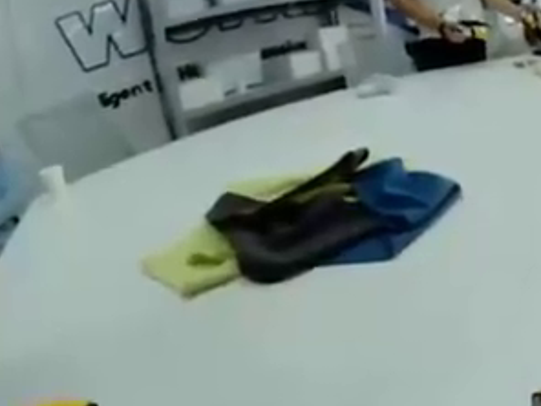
Operator: Tell me the distance from the viewpoint to the surface at (254,399). Use metres. Tell me briefly.
Robot: That's 0.23 m.
Operator: I'd like to know which is nearer the camera: the yellow-green sheet seen at (190,266) or the surface at (297,37). Tell me briefly.
Robot: Pretty sure it's the yellow-green sheet seen at (190,266).
Operator: From where the camera sits, does the surface at (79,6) lie nearer than the surface at (205,269)?
Robot: no
Operator: How far does the surface at (293,6) lie from the point of view of this shot (metres)? Tell me briefly.
Robot: The camera is 2.80 m from the surface at (293,6).
